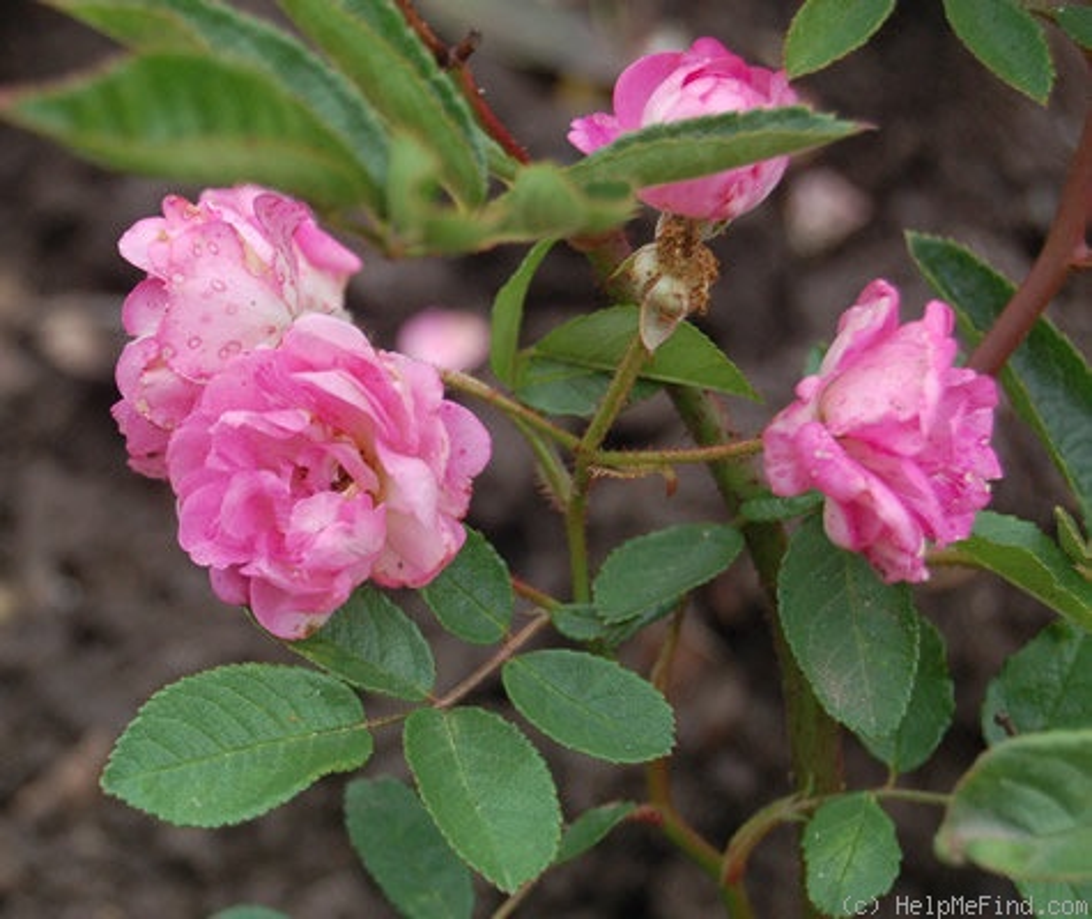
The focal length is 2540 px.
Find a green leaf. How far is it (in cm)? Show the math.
Location: (706, 145)
Edge pixels: (566, 171), (856, 125)
Size in the image = sqrt((856 - 566)**2 + (171 - 125)**2) = 294 px
True size ~ 3.9 cm
Distance from the camera = focal length * true size / size in the image = 2540 * 3.9 / 294 = 33.7 cm
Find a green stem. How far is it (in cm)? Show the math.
Location: (589, 460)
Edge pixels: (573, 598), (635, 336)
Size in the image = sqrt((635 - 573)**2 + (598 - 336)**2) = 269 px
True size ~ 4.3 cm
Distance from the camera = focal length * true size / size in the image = 2540 * 4.3 / 269 = 40.6 cm
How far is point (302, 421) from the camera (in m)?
0.382
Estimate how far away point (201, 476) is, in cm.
39.0
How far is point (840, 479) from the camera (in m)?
0.381
